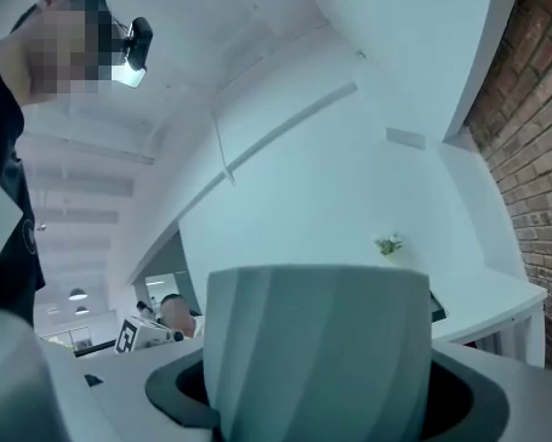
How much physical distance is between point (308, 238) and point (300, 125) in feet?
2.725

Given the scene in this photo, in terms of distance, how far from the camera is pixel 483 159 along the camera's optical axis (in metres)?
0.501

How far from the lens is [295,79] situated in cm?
130.2

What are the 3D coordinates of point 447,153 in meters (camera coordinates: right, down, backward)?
(0.797, -0.358, -0.626)

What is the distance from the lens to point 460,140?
57.7 cm

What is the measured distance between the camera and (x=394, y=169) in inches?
35.33

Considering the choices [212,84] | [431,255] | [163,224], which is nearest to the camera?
[431,255]

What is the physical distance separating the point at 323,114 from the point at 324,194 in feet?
1.944

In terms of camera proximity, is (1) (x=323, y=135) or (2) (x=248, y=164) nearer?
(1) (x=323, y=135)

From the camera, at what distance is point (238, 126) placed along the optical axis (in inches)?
62.70

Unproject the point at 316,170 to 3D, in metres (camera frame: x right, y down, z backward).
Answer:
(0.256, -0.338, -1.187)

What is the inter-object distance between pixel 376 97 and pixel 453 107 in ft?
1.795

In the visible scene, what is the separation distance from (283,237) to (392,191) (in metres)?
0.774

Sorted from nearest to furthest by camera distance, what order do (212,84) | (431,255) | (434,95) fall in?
(434,95), (431,255), (212,84)

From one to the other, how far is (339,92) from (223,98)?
1234 millimetres

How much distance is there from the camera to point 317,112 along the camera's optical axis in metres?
1.221

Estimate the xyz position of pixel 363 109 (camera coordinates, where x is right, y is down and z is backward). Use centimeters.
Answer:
(53.2, -74.9, -102.9)

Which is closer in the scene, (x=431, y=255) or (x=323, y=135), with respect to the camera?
(x=431, y=255)

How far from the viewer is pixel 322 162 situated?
1.167 metres

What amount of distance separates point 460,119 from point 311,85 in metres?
1.055

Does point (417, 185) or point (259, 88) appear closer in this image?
point (417, 185)

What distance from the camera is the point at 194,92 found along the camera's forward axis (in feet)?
6.289

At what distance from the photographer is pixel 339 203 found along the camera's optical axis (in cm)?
107.7
